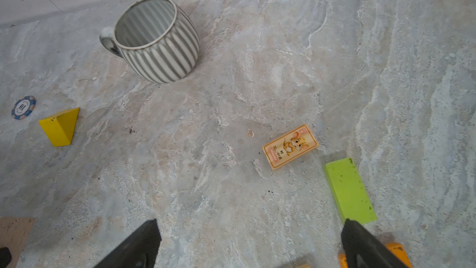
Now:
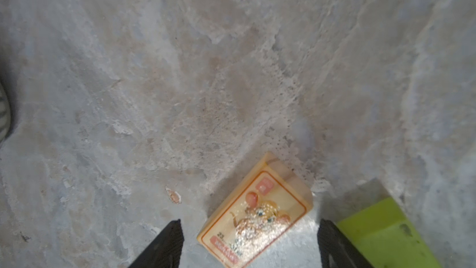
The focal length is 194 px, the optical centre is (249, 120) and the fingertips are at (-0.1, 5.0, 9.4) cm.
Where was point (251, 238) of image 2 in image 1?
[288, 151]
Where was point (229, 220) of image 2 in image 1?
[281, 141]
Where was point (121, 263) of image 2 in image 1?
[192, 163]
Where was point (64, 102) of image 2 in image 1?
[219, 79]
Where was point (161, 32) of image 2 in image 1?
[279, 75]
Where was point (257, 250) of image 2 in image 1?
[289, 158]
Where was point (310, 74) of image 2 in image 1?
[328, 106]
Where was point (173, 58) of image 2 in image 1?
[279, 83]
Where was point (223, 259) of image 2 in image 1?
[270, 159]
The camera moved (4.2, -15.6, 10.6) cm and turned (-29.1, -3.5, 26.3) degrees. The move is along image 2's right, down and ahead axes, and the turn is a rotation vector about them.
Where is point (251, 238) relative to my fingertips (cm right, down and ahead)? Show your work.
Same point in image 1: (288, 151)
Lens distortion: small
Without the rotation = (288, 151) rotated by (29.1, 3.5, -26.3) degrees = (290, 26)
Shift in y = 26 − 238 = -212 px
Pixels from centre = 26 − 120 = -94 px
Depth = (focal length × move down − pixels from centre × move ahead) ÷ shift = (194 × (-15.6) − (-94) × 10.6) ÷ (-212) = (-3026.4 − (-996.4)) ÷ (-212) = -2030 ÷ (-212) = 9.6 cm
Right of the camera ≈ 0.1 cm
Down from the camera ≈ 5.4 cm
From the fingertips = (right, down, depth) − fingertips = (0.1, 5.4, 9.6) − (-0.1, 5.0, 9.4) = (0.2, 0.4, 0.2) cm
Between the fingers? yes
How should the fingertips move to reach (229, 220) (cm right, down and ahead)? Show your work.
Same point in image 1: (281, 141)
Lens distortion: small
Without the rotation = (281, 141) rotated by (29.1, 3.5, -26.3) degrees = (279, 19)
Shift in y = 19 − 220 = -201 px
Pixels from centre = 19 − 120 = -101 px
Depth = (focal length × move down − pixels from centre × move ahead) ÷ shift = (194 × (-15.6) − (-101) × 10.6) ÷ (-201) = (-3026.4 − (-1070.6)) ÷ (-201) = -1955.8 ÷ (-201) = 9.7 cm
Right of the camera ≈ -1.0 cm
Down from the camera ≈ 4.7 cm
From the fingertips = (right, down, depth) − fingertips = (-1.0, 4.7, 9.7) − (-0.1, 5.0, 9.4) = (-0.9, -0.3, 0.3) cm
Between the fingers? yes
